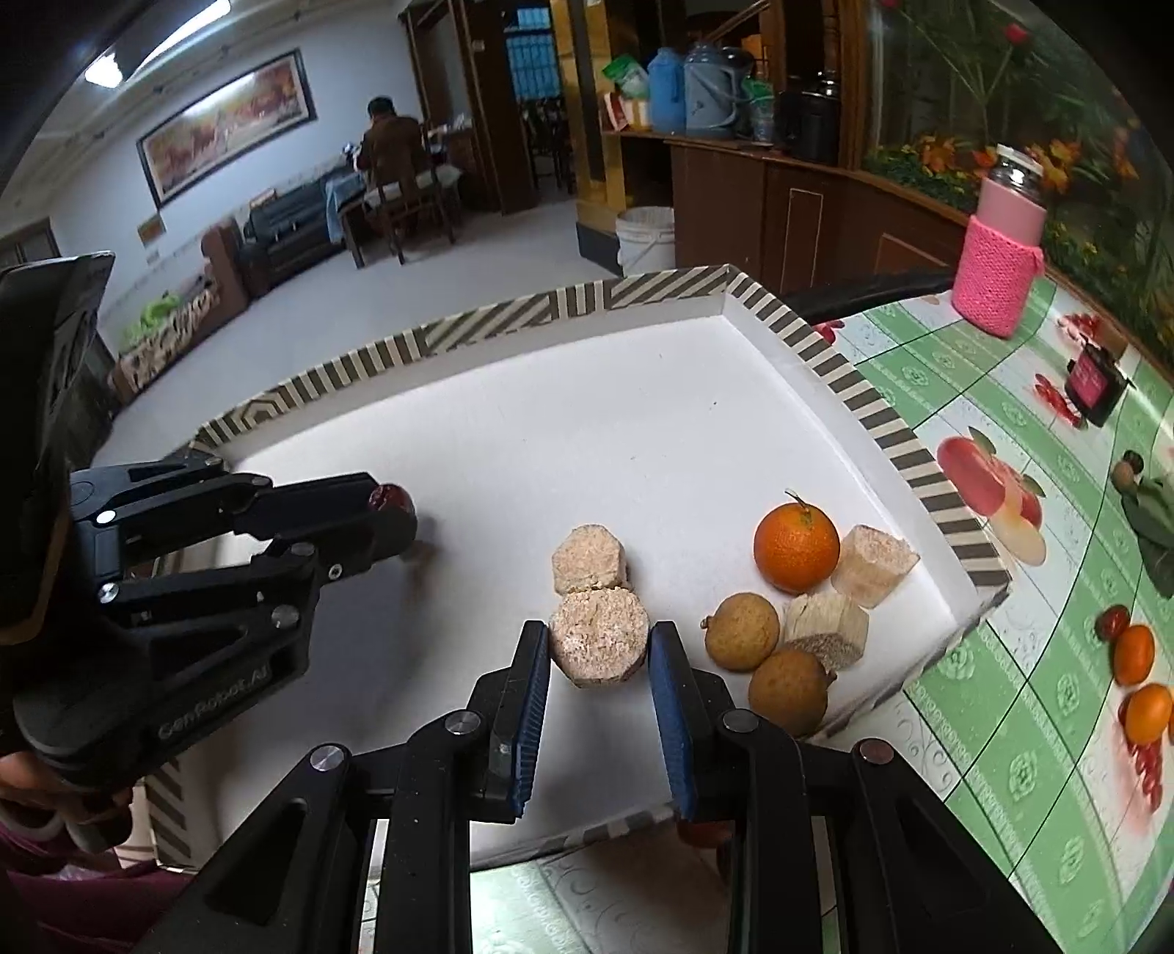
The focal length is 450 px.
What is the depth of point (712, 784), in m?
0.067
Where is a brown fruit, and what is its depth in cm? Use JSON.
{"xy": [789, 687], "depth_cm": 11.7}
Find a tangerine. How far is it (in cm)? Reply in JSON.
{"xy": [797, 541], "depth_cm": 13.9}
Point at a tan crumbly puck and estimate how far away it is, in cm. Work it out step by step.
Location: (601, 627)
Edge pixels: (596, 590), (603, 684)
Size in the image = sqrt((603 - 596)**2 + (684 - 590)**2) = 94 px
Actual size ~ 2.6 cm
Depth = focal length * actual size / size in the image = 450 * 2.6 / 94 = 12.4 cm
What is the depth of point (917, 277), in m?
0.320
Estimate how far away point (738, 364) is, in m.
0.228
